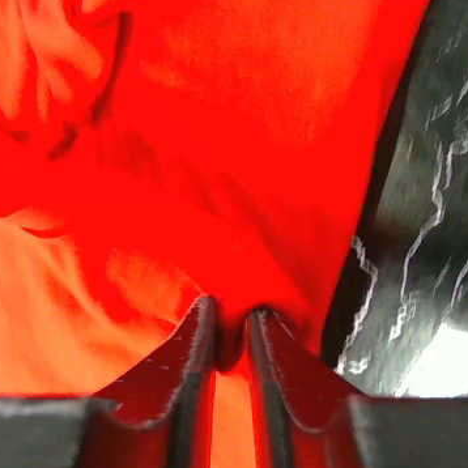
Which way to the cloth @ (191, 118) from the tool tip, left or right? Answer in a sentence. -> From the hand's current position, the cloth @ (191, 118) is to the left.
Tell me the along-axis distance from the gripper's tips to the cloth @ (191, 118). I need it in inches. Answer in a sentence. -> The forward distance from the fingertips along the gripper's axis to the cloth @ (191, 118) is 2.8 inches.
